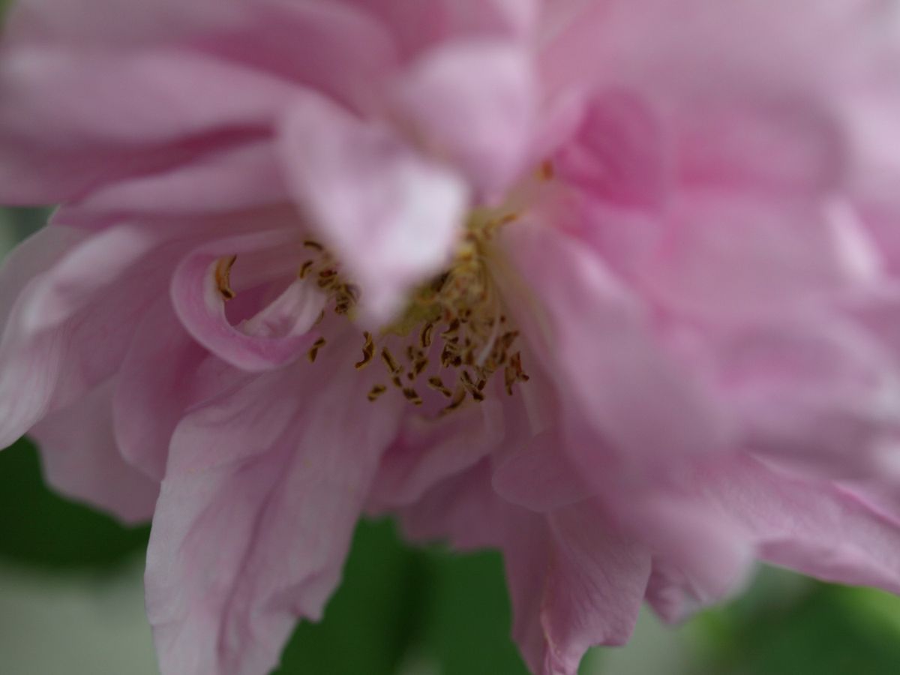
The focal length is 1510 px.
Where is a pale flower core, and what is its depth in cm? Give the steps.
Pixel: (430, 319)
Opposite edges: (222, 297), (514, 324)
Span in the image = sqrt((514 - 222)^2 + (324 - 297)^2) = 293 px
Real span: about 2.4 cm
Depth = focal length * real span / span in the image = 1510 * 2.4 / 293 = 12.4 cm
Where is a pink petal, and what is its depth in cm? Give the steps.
Pixel: (611, 359)
Opposite edges: (521, 224), (679, 460)
Span in the image = sqrt((679 - 521)^2 + (460 - 224)^2) = 284 px
Real span: about 1.7 cm
Depth = focal length * real span / span in the image = 1510 * 1.7 / 284 = 9.0 cm
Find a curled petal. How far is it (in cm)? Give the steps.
Pixel: (261, 328)
Opposite edges: (178, 265), (306, 346)
Span in the image = sqrt((306 - 178)^2 + (346 - 265)^2) = 151 px
Real span: about 1.2 cm
Depth = focal length * real span / span in the image = 1510 * 1.2 / 151 = 12.0 cm
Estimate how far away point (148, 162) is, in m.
0.10
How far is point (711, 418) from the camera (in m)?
0.09
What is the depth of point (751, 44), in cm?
9.1
